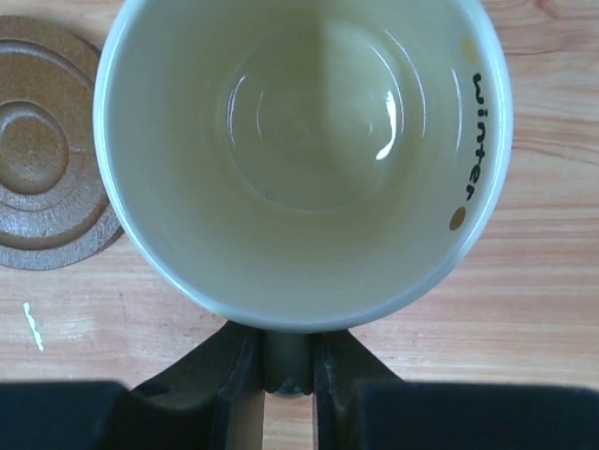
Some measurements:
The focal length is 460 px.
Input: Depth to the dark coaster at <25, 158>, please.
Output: ~21 cm.
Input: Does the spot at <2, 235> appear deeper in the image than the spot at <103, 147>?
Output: Yes.
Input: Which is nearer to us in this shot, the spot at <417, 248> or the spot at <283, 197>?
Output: The spot at <417, 248>.
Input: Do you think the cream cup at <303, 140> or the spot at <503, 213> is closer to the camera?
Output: The cream cup at <303, 140>.
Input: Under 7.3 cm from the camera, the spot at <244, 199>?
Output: No.
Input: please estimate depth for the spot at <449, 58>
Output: ~10 cm.
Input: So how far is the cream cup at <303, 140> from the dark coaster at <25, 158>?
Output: ~14 cm.
